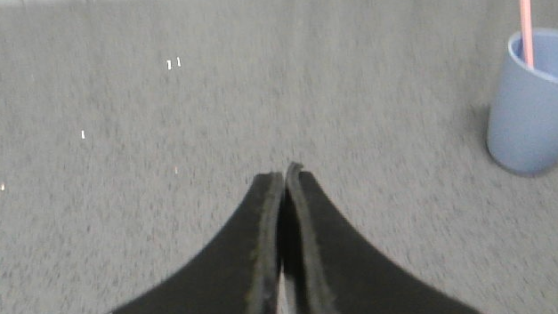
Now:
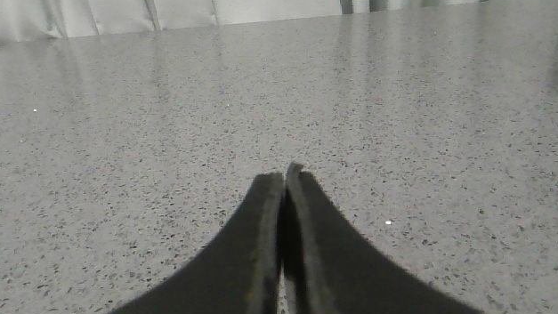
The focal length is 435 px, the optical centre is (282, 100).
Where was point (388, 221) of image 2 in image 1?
hidden
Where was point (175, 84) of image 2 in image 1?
[113, 96]
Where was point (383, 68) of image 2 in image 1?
[317, 87]
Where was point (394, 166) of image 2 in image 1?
hidden
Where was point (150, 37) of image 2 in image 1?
[82, 8]
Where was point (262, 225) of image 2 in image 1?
on the gripper
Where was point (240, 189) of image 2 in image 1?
hidden
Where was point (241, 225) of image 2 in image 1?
on the gripper
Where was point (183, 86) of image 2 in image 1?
[122, 101]
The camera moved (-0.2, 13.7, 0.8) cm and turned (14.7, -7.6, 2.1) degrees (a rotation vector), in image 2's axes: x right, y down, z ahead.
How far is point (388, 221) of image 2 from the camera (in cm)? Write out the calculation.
Match in image 1: hidden, so can't triangulate
Depth ≈ 23.2 cm
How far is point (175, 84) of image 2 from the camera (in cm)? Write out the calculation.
Match in image 1: (113, 96)
Lens distortion: small
With the camera's turn undone = (113, 96) rotated by (-14.7, 7.6, -2.1) degrees = (174, 213)
Shift in y = 213 - 84 = 129 px
Pixels from centre = 213 - 100 = 113 px
Depth = (focal length * move down - pixels from centre * move ahead) / shift = (435 * 13.7 - 113 * 0.8) / 129 = (5959.5 - 90.4) / 129 = 5869.1 / 129 = 45.5 cm
